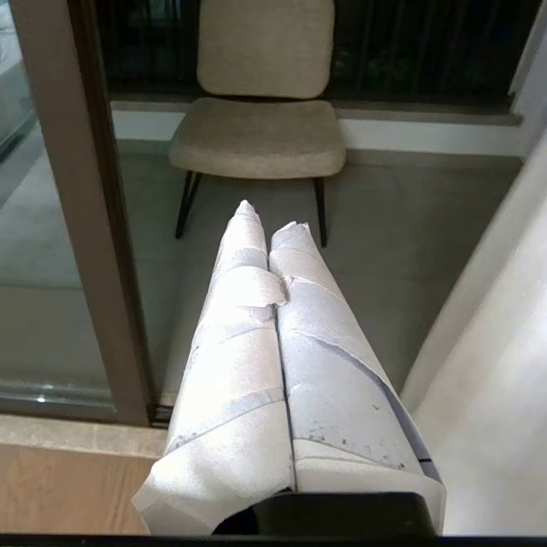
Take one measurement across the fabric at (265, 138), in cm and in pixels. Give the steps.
Real span ≈ 61.6 cm
Edge pixels: (174, 136), (343, 141)
Span in pixels = sqrt((343 - 174)^2 + (141 - 136)^2) = 169 px
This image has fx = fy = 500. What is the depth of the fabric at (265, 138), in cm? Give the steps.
Depth = focal length * real span / span in pixels = 500 * 61.6 / 169 = 182.2 cm
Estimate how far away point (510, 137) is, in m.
2.290
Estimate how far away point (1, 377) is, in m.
1.315
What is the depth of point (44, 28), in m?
0.664
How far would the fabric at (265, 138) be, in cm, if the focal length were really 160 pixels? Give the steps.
Depth = focal length * real span / span in pixels = 160 * 61.6 / 169 = 58.3 cm
